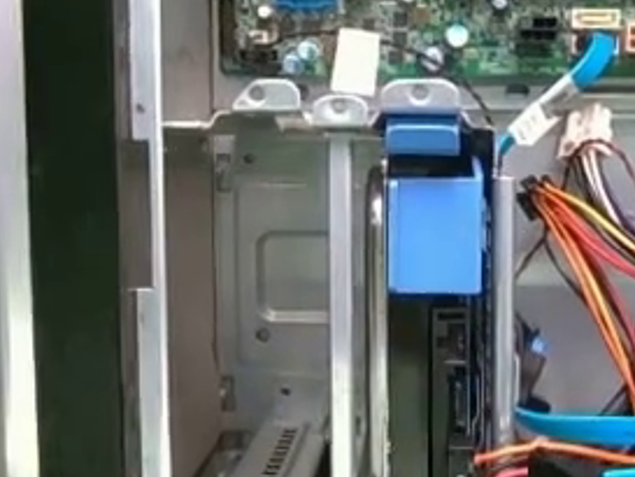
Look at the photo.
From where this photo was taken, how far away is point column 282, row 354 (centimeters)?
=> about 37.6 centimeters
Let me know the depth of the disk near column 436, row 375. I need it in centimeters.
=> about 21.7 centimeters
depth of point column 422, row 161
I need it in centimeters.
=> about 21.0 centimeters
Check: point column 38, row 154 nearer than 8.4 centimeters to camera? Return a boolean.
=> false
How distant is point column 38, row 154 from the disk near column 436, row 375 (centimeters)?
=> about 10.1 centimeters
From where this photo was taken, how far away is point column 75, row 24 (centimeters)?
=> about 19.6 centimeters
